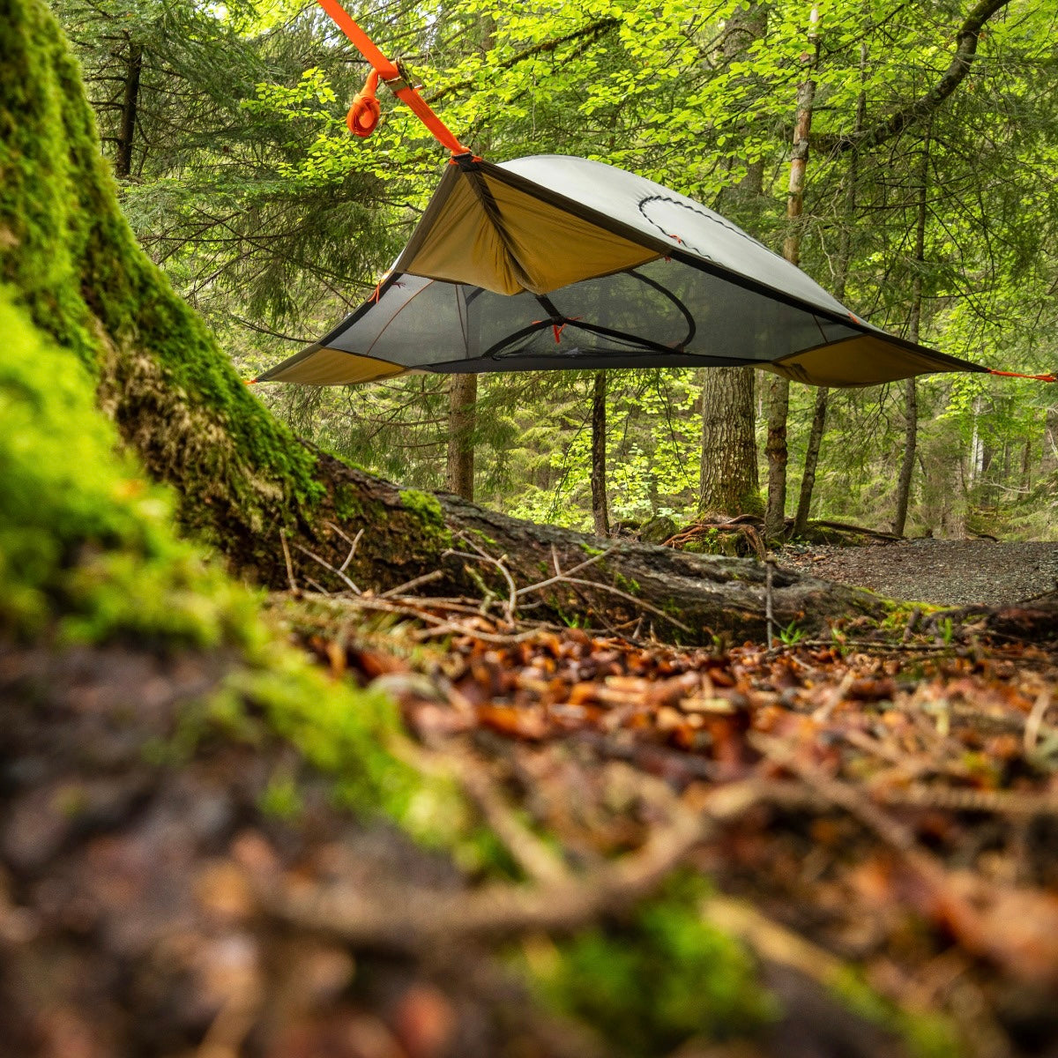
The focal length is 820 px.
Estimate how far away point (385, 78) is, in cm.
153.7
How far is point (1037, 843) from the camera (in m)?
0.526
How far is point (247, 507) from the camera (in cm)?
93.2
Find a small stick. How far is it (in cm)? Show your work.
Location: (568, 571)
Edge pixels: (518, 592), (620, 545)
Apparent size = √((620 - 518)² + (592 - 545)²) = 112 px
Real size ≈ 15.0 cm
Depth = focal length · real size / apparent size = 820 · 15.0 / 112 = 109.8 cm
